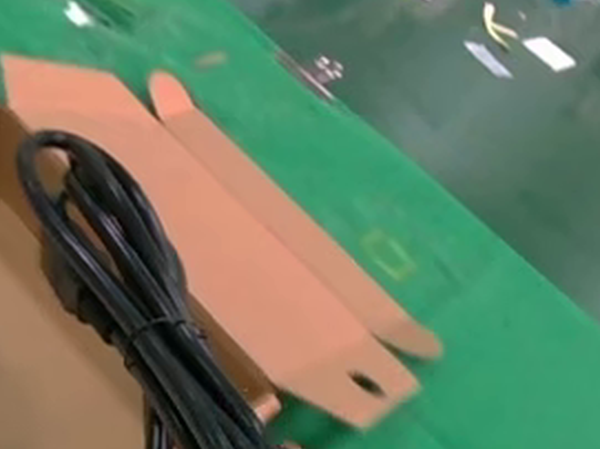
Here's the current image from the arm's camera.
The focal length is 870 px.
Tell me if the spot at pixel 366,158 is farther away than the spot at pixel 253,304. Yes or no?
yes
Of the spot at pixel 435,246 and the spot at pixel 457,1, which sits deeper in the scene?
the spot at pixel 457,1
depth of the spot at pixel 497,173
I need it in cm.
about 286.4 centimeters
